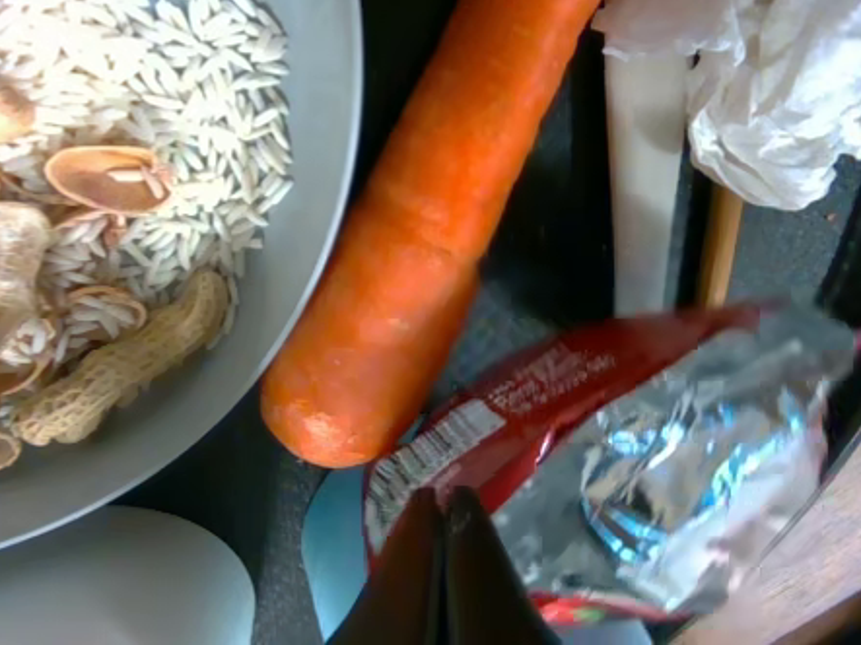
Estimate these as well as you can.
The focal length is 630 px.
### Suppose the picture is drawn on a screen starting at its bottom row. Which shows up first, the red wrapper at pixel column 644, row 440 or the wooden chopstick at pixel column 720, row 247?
the red wrapper

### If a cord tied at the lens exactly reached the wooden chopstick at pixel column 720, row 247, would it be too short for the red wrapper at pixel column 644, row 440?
no

